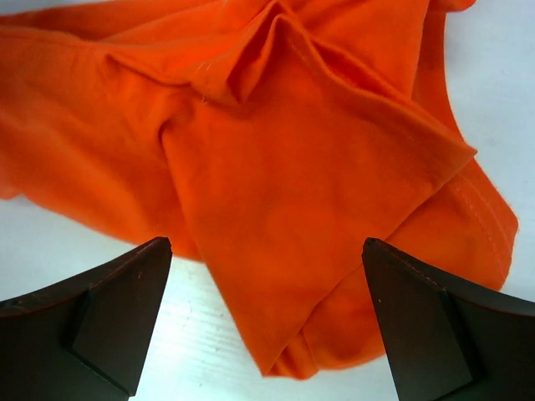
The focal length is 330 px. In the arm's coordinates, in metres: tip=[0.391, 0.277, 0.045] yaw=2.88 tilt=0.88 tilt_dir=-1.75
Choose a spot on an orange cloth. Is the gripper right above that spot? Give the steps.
Orange cloth: pixel (264, 134)
Spot straight below the gripper: (271, 237)
Gap right in the picture ≈ -0.004 m
Gap up in the picture ≈ 0.058 m
Picture right, in the arm's axes = (cos(yaw), sin(yaw)) = (cos(2.88), sin(2.88)) = (-0.966, 0.259)
Picture up, in the arm's axes = (-sin(yaw), cos(yaw)) = (-0.259, -0.966)
Move = gap right * picture right + gap up * picture up = -0.004 * (-0.966, 0.259) + 0.058 * (-0.259, -0.966) = (-0.011, -0.057) m
Goal = tip + move = (0.391, 0.277) + (-0.011, -0.057) = (0.380, 0.220) m
Length of the move = sqrt((-0.011)^2 + (-0.057)^2) = 0.058 m
Lined up (within 0.02 m)? 0.058 >= 0.02, so no
